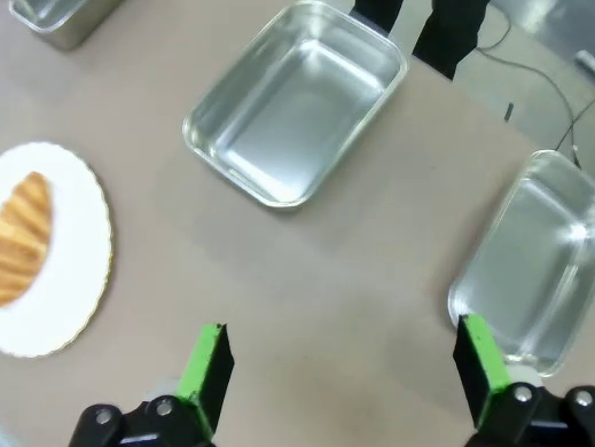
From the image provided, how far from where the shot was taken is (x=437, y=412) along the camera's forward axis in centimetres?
33.6

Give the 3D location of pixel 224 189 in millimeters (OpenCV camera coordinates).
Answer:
(-68, -31, 381)

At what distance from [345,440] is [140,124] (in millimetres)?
362

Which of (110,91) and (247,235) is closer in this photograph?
(247,235)

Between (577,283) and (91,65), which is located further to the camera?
(91,65)

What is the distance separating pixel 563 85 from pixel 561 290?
1422mm

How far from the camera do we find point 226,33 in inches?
16.27

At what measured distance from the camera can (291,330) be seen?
1.166ft

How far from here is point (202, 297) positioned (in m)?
0.363

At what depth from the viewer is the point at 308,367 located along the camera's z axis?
349 millimetres

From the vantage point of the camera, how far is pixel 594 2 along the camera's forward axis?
1.450 m

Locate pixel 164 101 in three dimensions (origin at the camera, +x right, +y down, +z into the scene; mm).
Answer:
(-138, -124, 400)

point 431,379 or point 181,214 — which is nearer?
point 431,379

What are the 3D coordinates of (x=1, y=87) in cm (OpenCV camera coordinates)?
(-38.0, -16.9, 41.4)

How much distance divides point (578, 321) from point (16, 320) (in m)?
0.538

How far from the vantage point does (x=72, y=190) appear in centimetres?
37.2

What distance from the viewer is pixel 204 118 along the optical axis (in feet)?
1.160

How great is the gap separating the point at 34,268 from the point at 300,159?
0.285 meters

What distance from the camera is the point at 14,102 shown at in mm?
409

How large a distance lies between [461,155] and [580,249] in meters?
0.161

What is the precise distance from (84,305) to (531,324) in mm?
426
